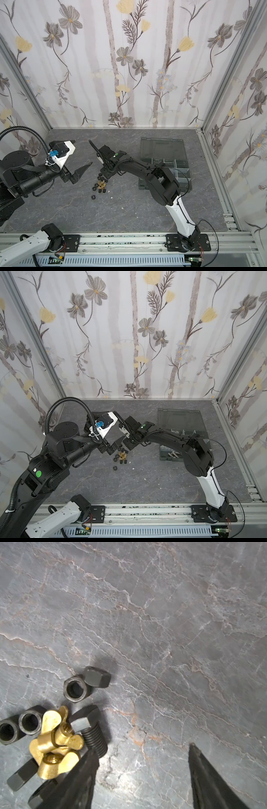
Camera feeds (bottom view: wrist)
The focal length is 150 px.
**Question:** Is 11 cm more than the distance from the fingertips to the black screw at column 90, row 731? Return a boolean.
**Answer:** True

